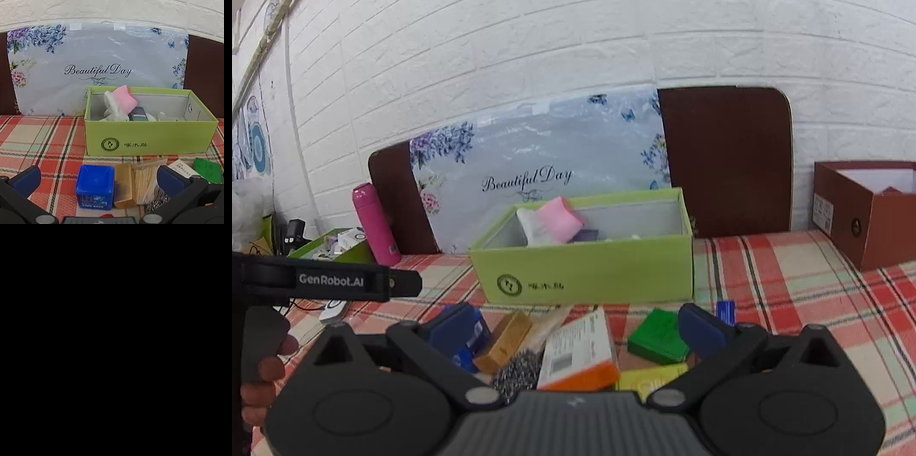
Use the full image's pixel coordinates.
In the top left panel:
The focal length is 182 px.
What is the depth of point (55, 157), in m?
0.37
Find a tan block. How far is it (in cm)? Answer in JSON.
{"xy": [123, 184], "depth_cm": 28.1}
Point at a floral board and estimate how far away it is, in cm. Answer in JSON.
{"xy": [98, 67], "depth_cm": 45.3}
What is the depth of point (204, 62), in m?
0.43
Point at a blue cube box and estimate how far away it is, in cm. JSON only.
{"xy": [95, 185], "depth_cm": 25.0}
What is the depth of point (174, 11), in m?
0.39
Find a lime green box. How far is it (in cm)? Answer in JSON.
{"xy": [150, 138], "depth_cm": 34.6}
